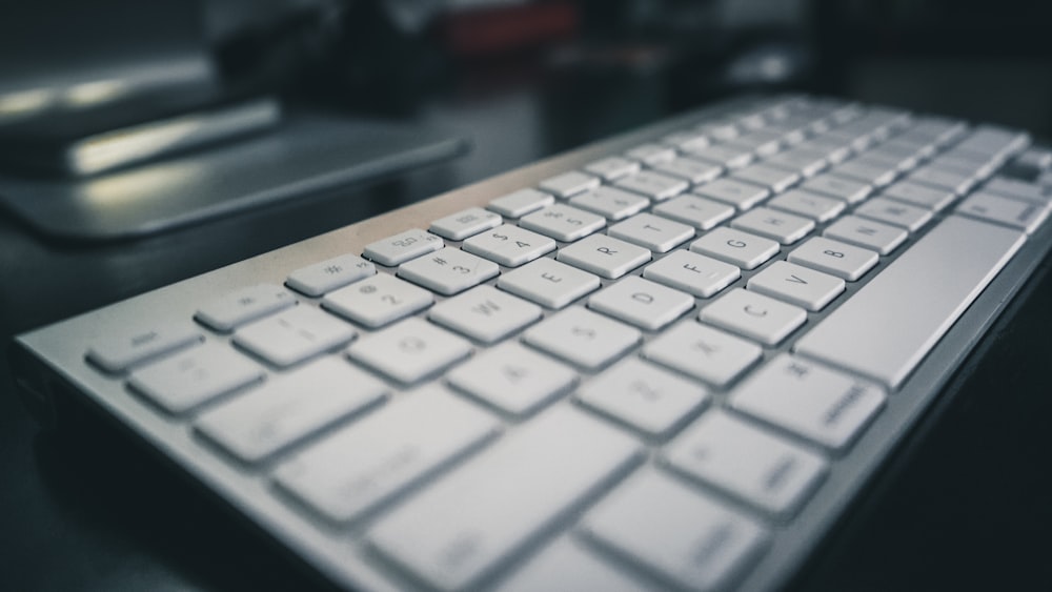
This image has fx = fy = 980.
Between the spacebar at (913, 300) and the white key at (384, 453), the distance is 3.8 inches.
